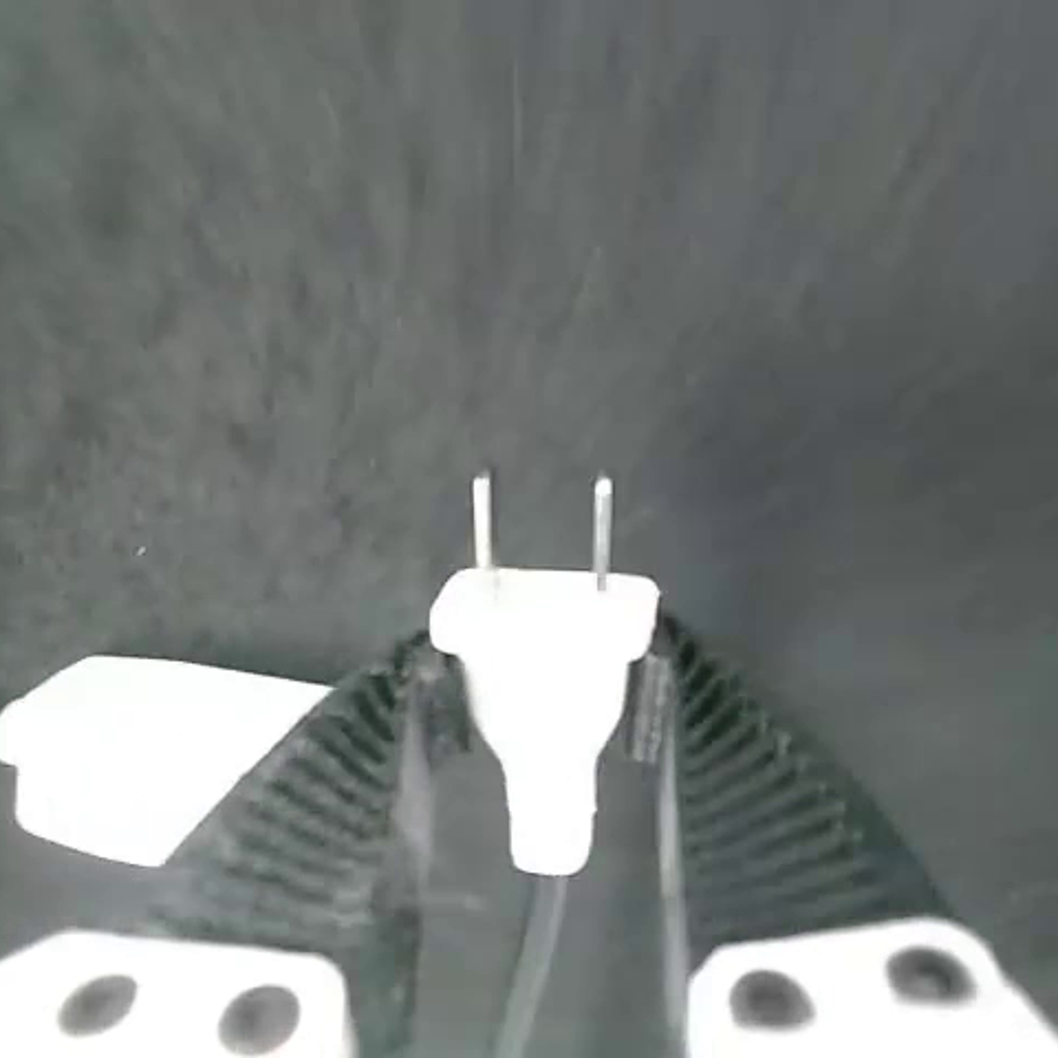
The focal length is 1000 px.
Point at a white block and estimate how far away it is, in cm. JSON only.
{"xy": [131, 750], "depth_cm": 16.1}
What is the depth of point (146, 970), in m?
0.07
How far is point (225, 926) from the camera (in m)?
0.08
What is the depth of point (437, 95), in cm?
14.1
